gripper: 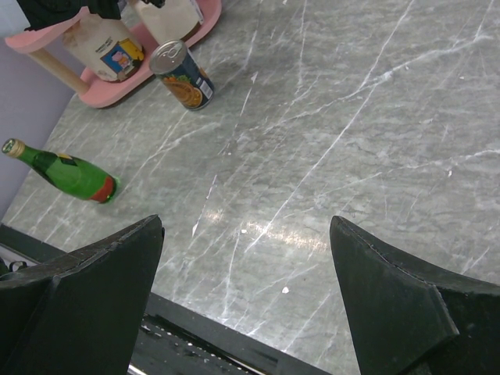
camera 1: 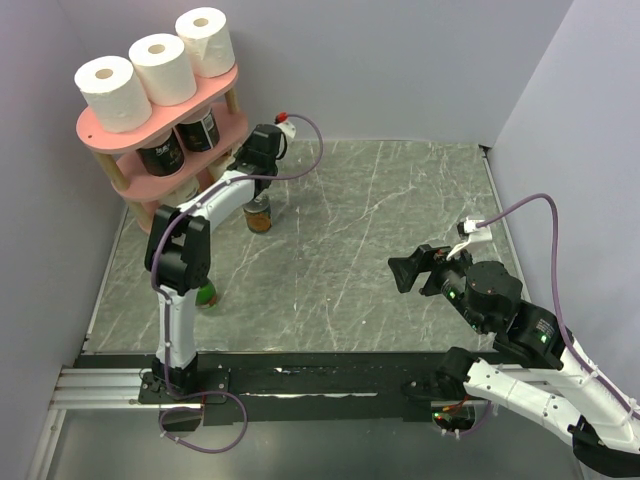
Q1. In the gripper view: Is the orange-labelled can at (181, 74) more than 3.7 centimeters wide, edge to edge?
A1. Yes

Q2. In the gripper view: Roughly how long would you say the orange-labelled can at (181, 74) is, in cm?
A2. 12.6 centimeters

